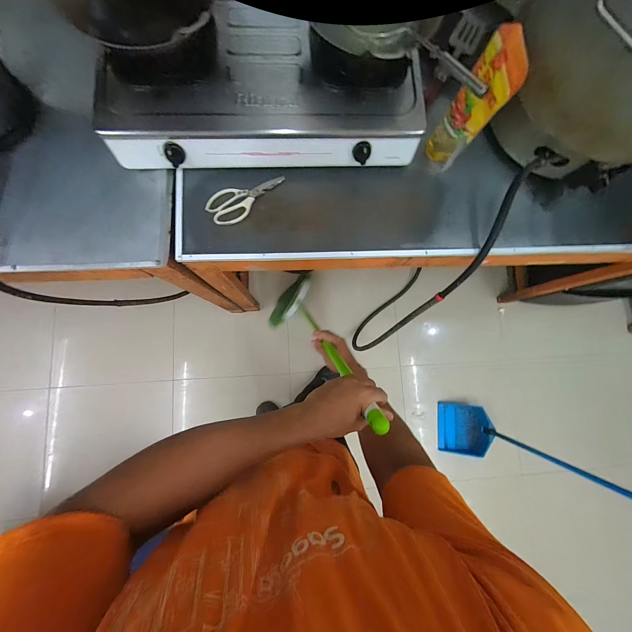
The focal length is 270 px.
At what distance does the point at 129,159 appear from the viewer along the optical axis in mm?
578

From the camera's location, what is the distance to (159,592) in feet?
0.597

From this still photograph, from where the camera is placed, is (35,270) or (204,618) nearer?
(204,618)

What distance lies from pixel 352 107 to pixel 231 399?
1.389 meters

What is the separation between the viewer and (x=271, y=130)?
589mm

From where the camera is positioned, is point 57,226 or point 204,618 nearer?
point 204,618

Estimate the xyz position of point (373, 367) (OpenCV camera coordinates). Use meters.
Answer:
(0.311, 0.276, 1.457)

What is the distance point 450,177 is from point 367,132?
291 mm

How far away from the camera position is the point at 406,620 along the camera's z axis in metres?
0.170

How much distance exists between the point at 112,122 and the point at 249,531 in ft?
2.438

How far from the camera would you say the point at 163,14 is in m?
0.508

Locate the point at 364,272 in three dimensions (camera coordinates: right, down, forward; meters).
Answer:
(0.275, -0.244, 1.526)

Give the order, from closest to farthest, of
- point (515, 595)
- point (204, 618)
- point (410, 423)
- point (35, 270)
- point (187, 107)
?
point (204, 618) < point (515, 595) < point (187, 107) < point (35, 270) < point (410, 423)

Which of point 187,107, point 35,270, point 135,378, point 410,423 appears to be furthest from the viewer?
point 135,378

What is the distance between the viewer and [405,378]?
149.6 centimetres

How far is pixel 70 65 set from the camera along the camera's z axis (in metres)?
0.675

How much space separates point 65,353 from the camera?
1.567m

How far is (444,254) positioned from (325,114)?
0.422 metres

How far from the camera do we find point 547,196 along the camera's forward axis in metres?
0.709

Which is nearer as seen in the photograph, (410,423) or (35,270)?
(35,270)

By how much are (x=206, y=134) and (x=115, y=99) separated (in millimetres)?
177

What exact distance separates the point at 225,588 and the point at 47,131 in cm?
98.7

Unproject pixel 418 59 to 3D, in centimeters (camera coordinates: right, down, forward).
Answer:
(22.9, -57.2, 60.4)
